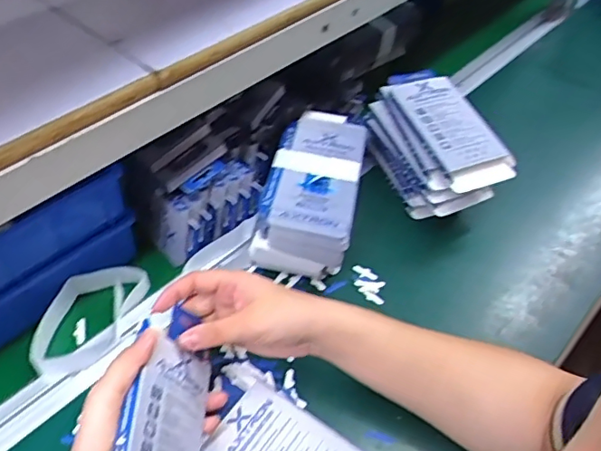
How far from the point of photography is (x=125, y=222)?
1.802 ft

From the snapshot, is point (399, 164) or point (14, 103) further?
point (399, 164)

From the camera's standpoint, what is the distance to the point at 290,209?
0.541 metres

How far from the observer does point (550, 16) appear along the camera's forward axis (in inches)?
35.56

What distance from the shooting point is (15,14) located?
50.3cm

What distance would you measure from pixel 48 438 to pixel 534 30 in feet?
2.926

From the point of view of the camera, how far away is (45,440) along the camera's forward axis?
0.458 meters

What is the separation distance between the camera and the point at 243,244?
605 millimetres

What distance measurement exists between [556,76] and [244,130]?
0.621 m

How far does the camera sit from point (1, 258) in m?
0.485

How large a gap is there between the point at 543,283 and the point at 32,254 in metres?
0.514

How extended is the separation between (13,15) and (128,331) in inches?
12.24

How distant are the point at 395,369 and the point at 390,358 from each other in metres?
0.011

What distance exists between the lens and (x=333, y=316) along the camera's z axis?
1.474ft

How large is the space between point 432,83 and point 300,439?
0.414m

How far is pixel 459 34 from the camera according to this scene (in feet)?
3.078

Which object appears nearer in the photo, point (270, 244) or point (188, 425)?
point (188, 425)

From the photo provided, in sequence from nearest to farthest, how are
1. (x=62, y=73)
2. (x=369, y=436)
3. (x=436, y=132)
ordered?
(x=369, y=436) < (x=62, y=73) < (x=436, y=132)

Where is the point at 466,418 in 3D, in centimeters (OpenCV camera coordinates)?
(13.4, 15.6, 44.3)

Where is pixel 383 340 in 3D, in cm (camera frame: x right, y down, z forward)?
(6.7, 9.3, 44.7)

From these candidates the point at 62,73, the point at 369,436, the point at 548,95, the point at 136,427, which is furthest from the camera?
the point at 548,95

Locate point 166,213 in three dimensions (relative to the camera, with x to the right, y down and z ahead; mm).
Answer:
(-137, -12, 560)

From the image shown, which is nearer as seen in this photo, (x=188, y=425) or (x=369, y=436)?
(x=188, y=425)
